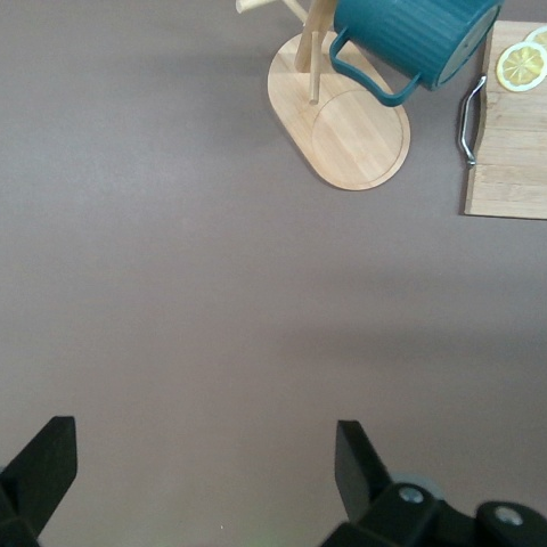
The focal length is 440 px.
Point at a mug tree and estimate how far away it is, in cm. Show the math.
Pixel: (350, 120)
Edge pixels: (295, 34), (380, 182)
Size in the image = √((380 − 295)² + (182 − 34)²) = 171 px
Actual size ≈ 21.9 cm
Depth = focal length × actual size / size in the image = 440 × 21.9 / 171 = 56.4 cm
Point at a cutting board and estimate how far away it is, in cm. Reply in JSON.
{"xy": [535, 137], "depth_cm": 56.1}
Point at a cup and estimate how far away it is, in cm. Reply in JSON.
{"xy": [413, 39], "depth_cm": 31.5}
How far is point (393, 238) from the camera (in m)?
0.603
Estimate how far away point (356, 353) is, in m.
0.628
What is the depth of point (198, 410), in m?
0.650
